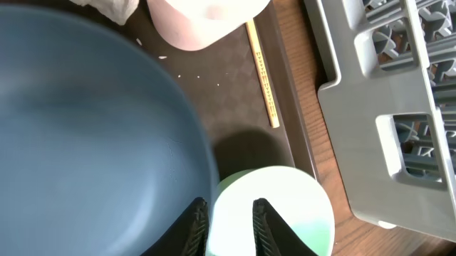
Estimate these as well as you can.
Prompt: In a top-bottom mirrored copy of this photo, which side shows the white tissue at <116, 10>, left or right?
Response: left

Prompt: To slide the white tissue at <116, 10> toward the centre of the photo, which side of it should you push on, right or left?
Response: left

